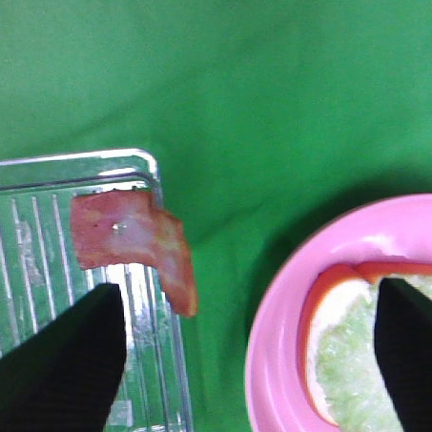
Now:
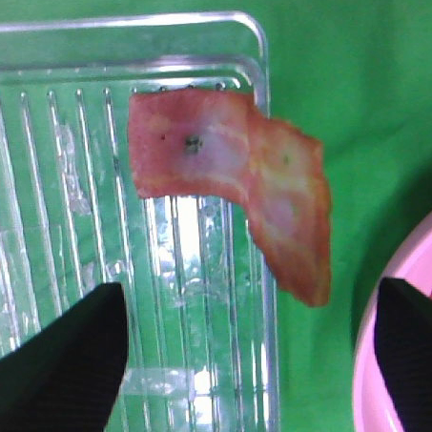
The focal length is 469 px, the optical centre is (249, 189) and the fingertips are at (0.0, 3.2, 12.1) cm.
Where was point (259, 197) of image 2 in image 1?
[160, 258]
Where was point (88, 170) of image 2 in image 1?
[41, 252]
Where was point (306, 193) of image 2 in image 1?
[178, 250]
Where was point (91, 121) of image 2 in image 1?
[43, 217]
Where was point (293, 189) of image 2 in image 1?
[172, 249]
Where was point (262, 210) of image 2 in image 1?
[161, 265]
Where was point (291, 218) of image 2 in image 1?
[173, 266]
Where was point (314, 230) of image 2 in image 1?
[184, 270]
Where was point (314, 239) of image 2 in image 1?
[184, 276]
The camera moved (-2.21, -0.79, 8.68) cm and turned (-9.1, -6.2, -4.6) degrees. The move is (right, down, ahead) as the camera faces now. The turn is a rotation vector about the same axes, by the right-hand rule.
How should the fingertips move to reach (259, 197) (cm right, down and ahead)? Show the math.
In image 1: (160, 258)
Lens distortion: small
With the camera's turn undone = (160, 258) rotated by (9.1, 6.2, 4.6) degrees = (210, 177)
Parallax in x = 210 - 259 = -49 px
Pixels from centre = 210 - 249 = -39 px
Depth = (focal length × move right - pixels from centre × move ahead) / parallax = (469 × (-2.21) - (-39) × 8.68) / (-49) = (-1036.49 - (-338.52)) / (-49) = -697.97 / (-49) = 14.2 cm
Right of the camera = (x - centre x) × depth / focal length = (259 - 249) × 14.2 / 469 = 0.3 cm
Down from the camera = (y - centre y) × depth / focal length = (197 - 189) × 14.2 / 469 = 0.2 cm
From the fingertips = (right, down, depth) - fingertips = (0.3, 0.2, 14.2) - (0.0, 3.2, 12.1) = (0.3, -3.0, 2.1) cm
Between the fingers? no
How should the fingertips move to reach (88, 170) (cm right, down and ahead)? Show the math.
In image 1: (41, 252)
Lens distortion: small, but the parallax is too slight for a reliable depth
Depth ≈ 19.4 cm
Right of the camera = (x - centre x) × depth / focal length = (88 - 249) × 19.4 / 469 = -6.7 cm
Down from the camera = (y - centre y) × depth / focal length = (170 - 189) × 19.4 / 469 = -0.8 cm
From the fingertips = (right, down, depth) - fingertips = (-6.7, -0.8, 19.4) - (0.0, 3.2, 12.1) = (-6.7, -4.0, 7.3) cm
Between the fingers? no
